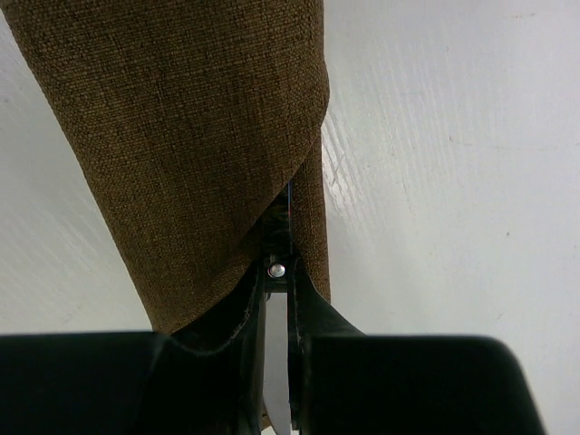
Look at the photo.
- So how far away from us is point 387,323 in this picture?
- 197 millimeters
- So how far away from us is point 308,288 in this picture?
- 107 millimeters
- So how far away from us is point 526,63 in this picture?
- 137 millimeters
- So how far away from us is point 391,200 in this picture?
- 158 millimeters
